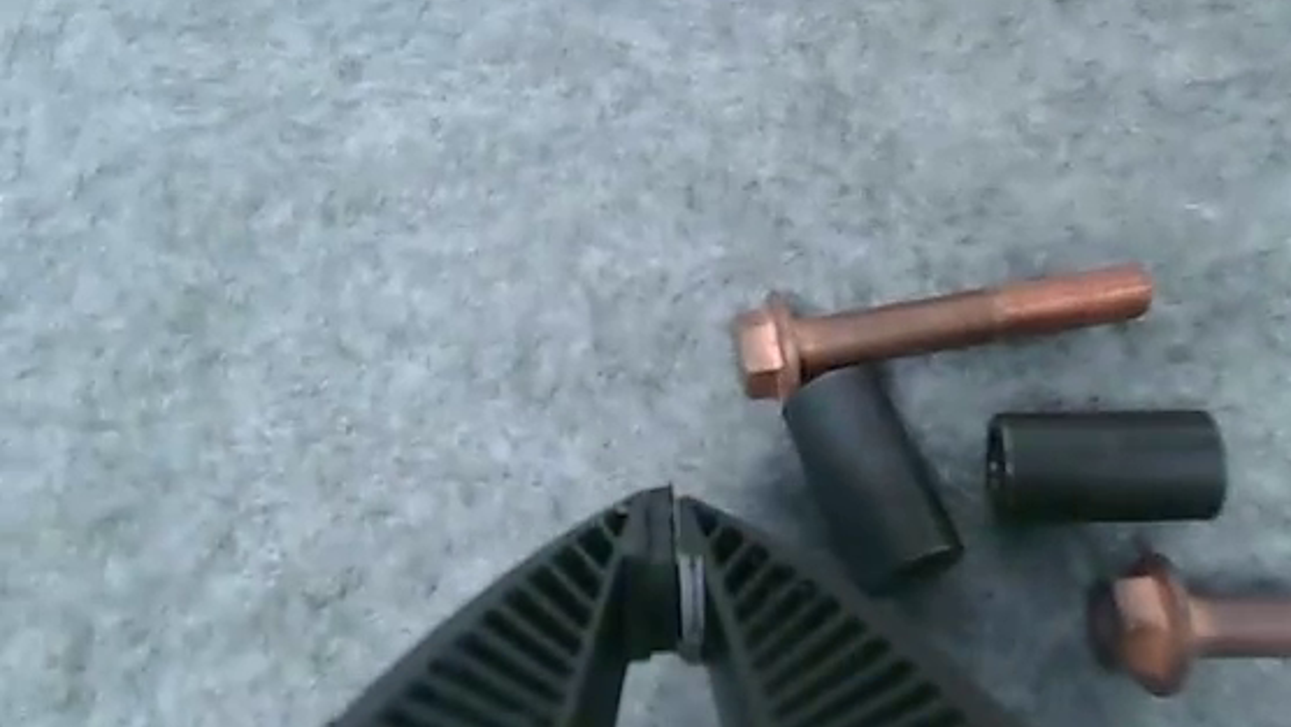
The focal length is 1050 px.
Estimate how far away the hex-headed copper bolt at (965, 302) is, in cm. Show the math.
True span ≈ 7.4 cm
Edge pixels: (736, 355), (1132, 264)
Apparent span = √((1132 − 736)² + (355 − 264)²) = 406 px
Distance = focal length × true span / apparent span = 1050 × 7.4 / 406 = 19.1 cm
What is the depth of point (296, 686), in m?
0.172
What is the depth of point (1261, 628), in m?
0.156
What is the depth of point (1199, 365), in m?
0.187
